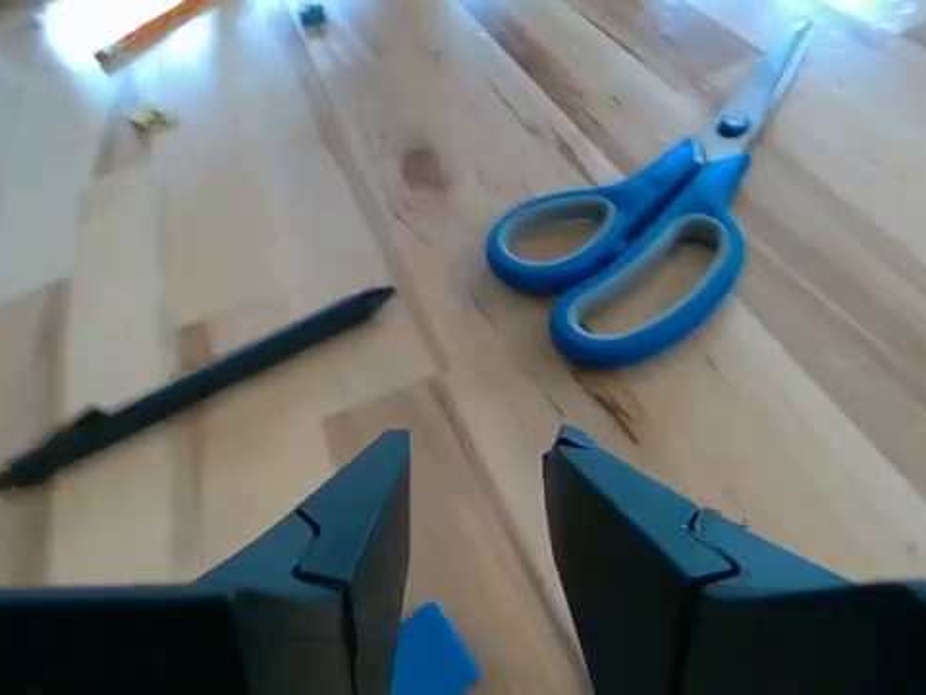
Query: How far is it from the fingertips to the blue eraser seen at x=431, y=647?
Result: 2.4 inches.
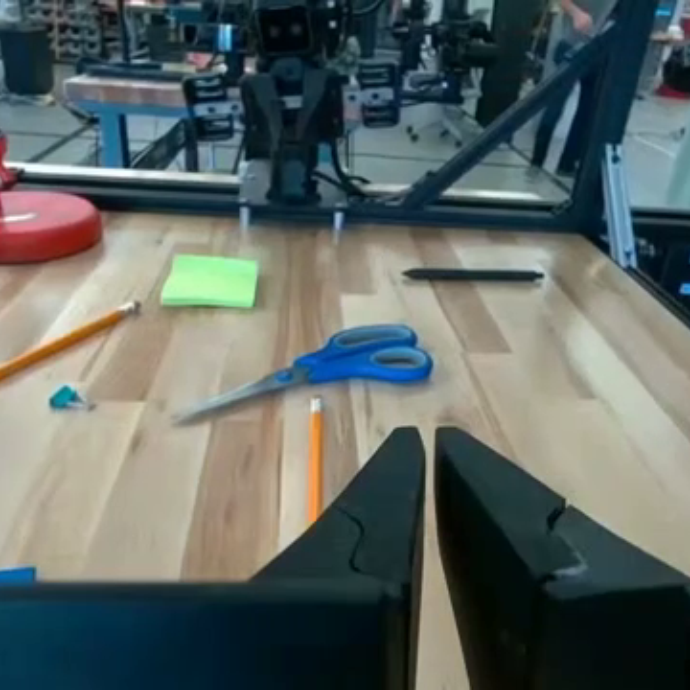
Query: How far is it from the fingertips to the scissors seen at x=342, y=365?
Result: 13.0 inches.
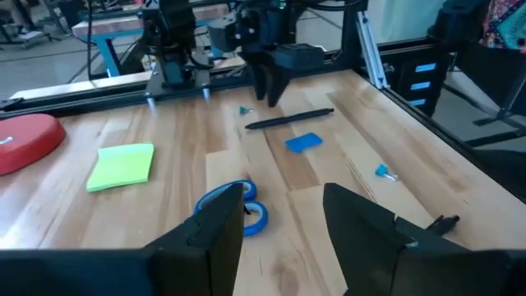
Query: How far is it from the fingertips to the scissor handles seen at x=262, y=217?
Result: 6.5 inches.
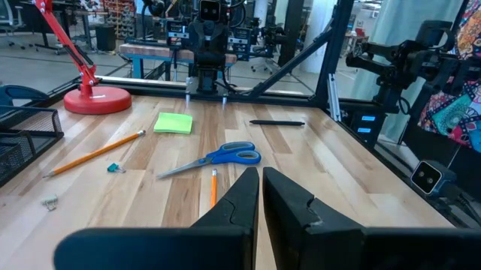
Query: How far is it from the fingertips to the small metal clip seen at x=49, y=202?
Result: 12.6 inches.
